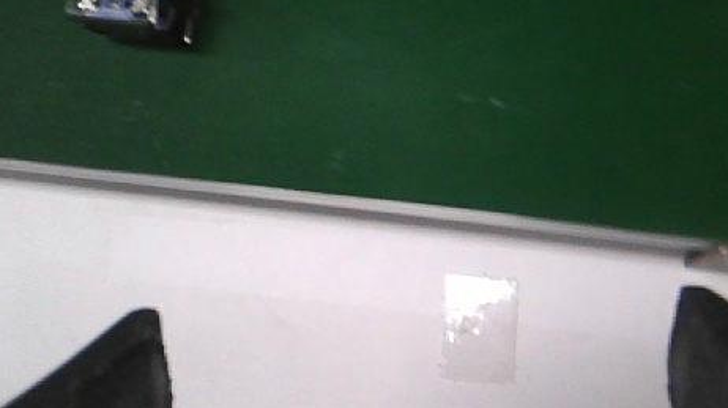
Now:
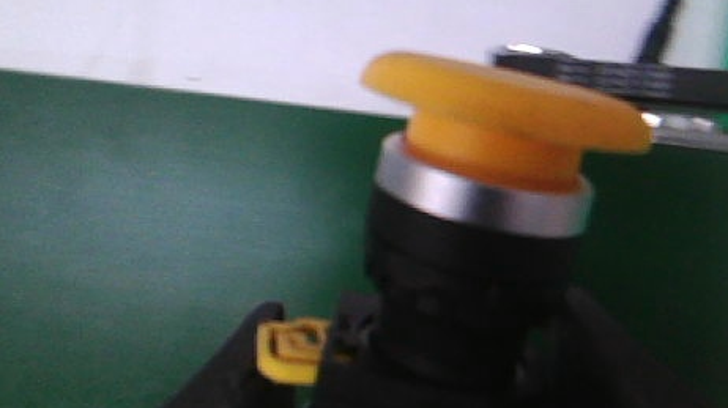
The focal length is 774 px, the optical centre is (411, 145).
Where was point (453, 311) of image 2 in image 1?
moved
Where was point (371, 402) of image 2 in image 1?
on the gripper
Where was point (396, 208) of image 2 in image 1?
moved
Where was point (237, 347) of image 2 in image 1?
on the gripper
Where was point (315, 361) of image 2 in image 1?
on the gripper
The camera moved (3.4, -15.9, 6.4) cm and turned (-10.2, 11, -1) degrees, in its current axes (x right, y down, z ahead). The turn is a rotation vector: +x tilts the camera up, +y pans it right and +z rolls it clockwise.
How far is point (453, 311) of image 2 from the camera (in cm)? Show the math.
In image 1: it moved, so can't triangulate
Depth by eye ~ 9.7 cm
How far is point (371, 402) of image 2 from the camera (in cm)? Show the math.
In image 1: it moves with the camera, so can't triangulate
Depth by eye ~ 8.9 cm
